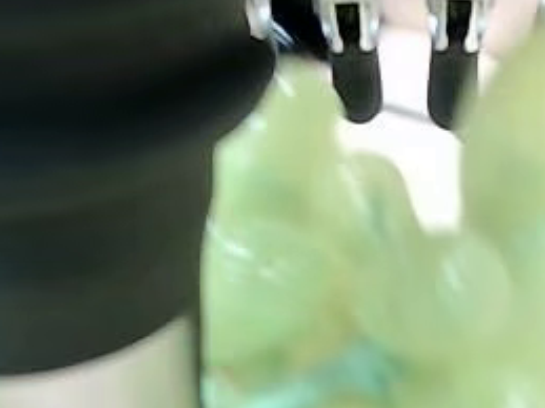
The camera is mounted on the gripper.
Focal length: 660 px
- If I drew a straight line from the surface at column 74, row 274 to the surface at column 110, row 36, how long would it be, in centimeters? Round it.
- about 2 cm
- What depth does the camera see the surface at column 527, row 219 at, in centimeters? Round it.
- about 13 cm
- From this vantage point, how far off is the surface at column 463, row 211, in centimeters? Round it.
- about 13 cm
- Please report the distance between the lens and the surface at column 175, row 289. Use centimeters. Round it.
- about 6 cm
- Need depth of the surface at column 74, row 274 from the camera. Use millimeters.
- about 58 mm
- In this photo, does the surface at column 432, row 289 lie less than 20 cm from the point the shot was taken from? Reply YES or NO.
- YES
